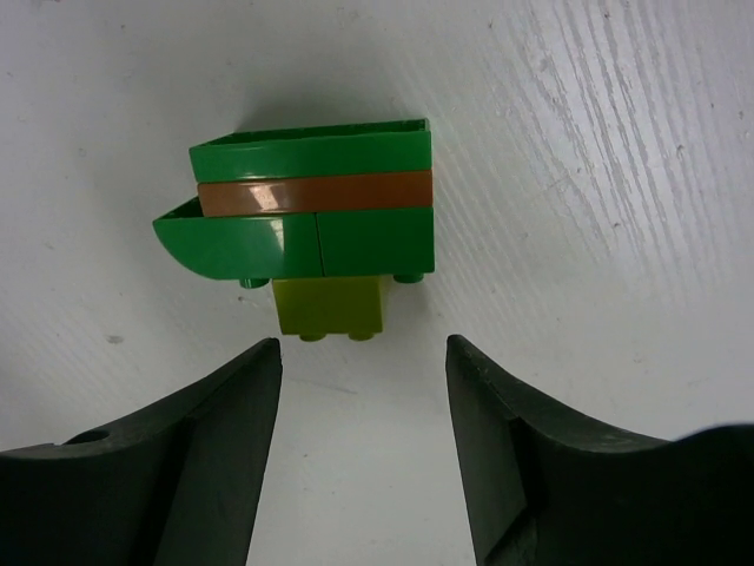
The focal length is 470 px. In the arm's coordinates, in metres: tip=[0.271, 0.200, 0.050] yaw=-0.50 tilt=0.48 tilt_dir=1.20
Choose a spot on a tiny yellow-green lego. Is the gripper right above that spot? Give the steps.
Tiny yellow-green lego: pixel (318, 307)
Where the gripper would land: (363, 346)
Error right in the image ≈ -0.011 m
Error up in the image ≈ 0.017 m
Image right, in the arm's axes = (cos(yaw), sin(yaw)) = (cos(-0.50), sin(-0.50)) = (0.878, -0.479)
Image up, in the arm's axes = (-sin(yaw), cos(yaw)) = (0.479, 0.878)
Move = error right * image right + error up * image up = -0.011 * (0.878, -0.479) + 0.017 * (0.479, 0.878) = (-0.002, 0.020) m
Goal = tip + move = (0.271, 0.200) + (-0.002, 0.020) = (0.269, 0.220) m
Length of the move = sqrt((-0.002)^2 + 0.020^2) = 0.02010 m
Lined up (within 0.02 m)? 0.02010 >= 0.02, so no
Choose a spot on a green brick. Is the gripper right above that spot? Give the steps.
Green brick: pixel (365, 242)
Where the gripper would land: (363, 346)
Error right in the image ≈ 0.003 m
Error up in the image ≈ 0.038 m
Image right, in the arm's axes = (cos(yaw), sin(yaw)) = (cos(-0.50), sin(-0.50)) = (0.878, -0.479)
Image up, in the arm's axes = (-sin(yaw), cos(yaw)) = (0.479, 0.878)
Move = error right * image right + error up * image up = 0.003 * (0.878, -0.479) + 0.038 * (0.479, 0.878) = (0.021, 0.032) m
Goal = tip + move = (0.271, 0.200) + (0.021, 0.032) = (0.292, 0.232) m
Length of the move = sqrt(0.021^2 + 0.032^2) = 0.038 m
Lined up (within 0.02 m)? 0.038 >= 0.02, so no
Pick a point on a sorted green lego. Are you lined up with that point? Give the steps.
Sorted green lego: pixel (385, 146)
Where the gripper would land: (363, 346)
Error right in the image ≈ 0.009 m
Error up in the image ≈ 0.063 m
Image right, in the arm's axes = (cos(yaw), sin(yaw)) = (cos(-0.50), sin(-0.50)) = (0.878, -0.479)
Image up, in the arm's axes = (-sin(yaw), cos(yaw)) = (0.479, 0.878)
Move = error right * image right + error up * image up = 0.009 * (0.878, -0.479) + 0.063 * (0.479, 0.878) = (0.038, 0.051) m
Goal = tip + move = (0.271, 0.200) + (0.038, 0.051) = (0.309, 0.251) m
Length of the move = sqrt(0.038^2 + 0.051^2) = 0.064 m
Lined up (within 0.02 m)? 0.064 >= 0.02, so no
